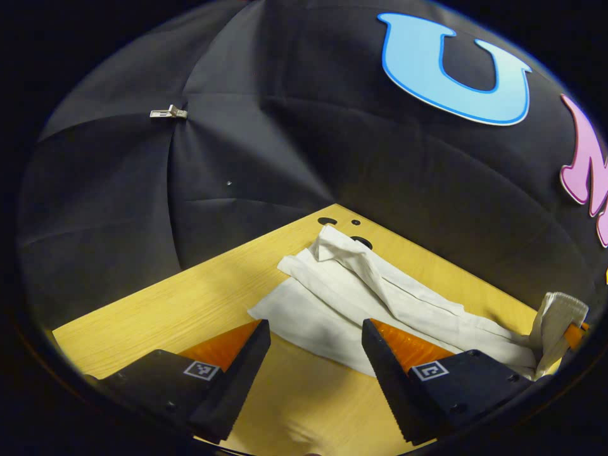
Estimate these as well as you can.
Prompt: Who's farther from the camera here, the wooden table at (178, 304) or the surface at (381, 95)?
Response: the surface at (381, 95)

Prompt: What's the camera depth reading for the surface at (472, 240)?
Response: 317 millimetres

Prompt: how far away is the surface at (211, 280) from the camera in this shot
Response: 251 millimetres

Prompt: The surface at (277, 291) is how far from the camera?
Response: 256 millimetres

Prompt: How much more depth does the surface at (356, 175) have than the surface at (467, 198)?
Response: 138 millimetres

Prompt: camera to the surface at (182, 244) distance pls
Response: 525 millimetres

